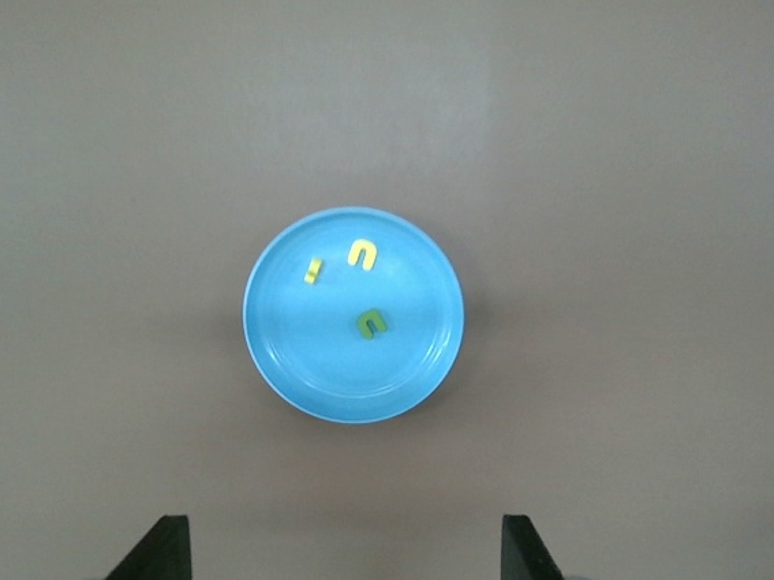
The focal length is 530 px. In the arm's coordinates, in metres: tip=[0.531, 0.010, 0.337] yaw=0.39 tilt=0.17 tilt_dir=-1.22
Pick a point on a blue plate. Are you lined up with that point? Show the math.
Blue plate: at (411, 369)
Spot straight below the gripper: (371, 301)
Error right in the image: about 0.037 m
Error up in the image: about -0.065 m
Image right, in the arm's axes = (cos(yaw), sin(yaw)) = (cos(0.39), sin(0.39)) = (0.925, 0.380)
Image up, in the arm's axes = (-sin(yaw), cos(yaw)) = (-0.380, 0.925)
Move = error right * image right + error up * image up = 0.037 * (0.925, 0.380) + (-0.065) * (-0.380, 0.925) = (0.059, -0.046) m
New position = tip + move = (0.531, 0.010) + (0.059, -0.046) = (0.590, -0.036) m
Length of the move = sqrt(0.059^2 + (-0.046)^2) = 0.075 m
Lined up (within 0.02 m)? 0.075 >= 0.02, so no
